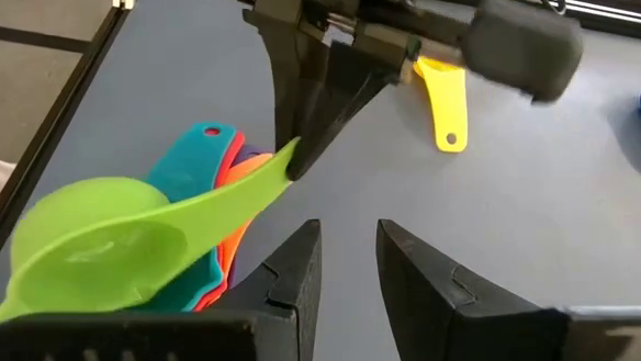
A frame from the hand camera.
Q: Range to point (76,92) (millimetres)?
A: 286 millimeters or so.
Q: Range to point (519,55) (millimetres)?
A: 119 millimeters or so.
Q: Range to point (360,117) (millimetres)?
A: 316 millimeters or so.
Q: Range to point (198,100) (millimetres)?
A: 300 millimeters or so.
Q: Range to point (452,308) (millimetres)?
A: 61 millimeters or so.
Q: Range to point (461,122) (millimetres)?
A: 314 millimeters or so.
